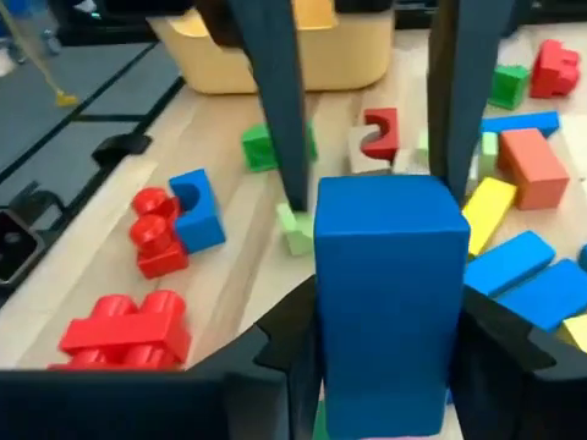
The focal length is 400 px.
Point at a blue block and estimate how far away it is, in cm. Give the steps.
Pixel: (391, 226)
Edge pixels: (319, 308), (462, 304)
Span in the image = sqrt((462 - 319)^2 + (308 - 304)^2) = 143 px
True span: about 2.9 cm
Depth = focal length * true span / span in the image = 400 * 2.9 / 143 = 8.1 cm
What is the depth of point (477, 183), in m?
0.312
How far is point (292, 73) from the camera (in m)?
0.094
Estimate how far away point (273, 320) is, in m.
0.077
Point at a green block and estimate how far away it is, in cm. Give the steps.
Pixel: (510, 75)
Edge pixels: (503, 106), (513, 66)
Span in the image = sqrt((513 - 503)^2 + (106 - 66)^2) = 41 px
True span: about 3.7 cm
Depth = focal length * true span / span in the image = 400 * 3.7 / 41 = 36.1 cm
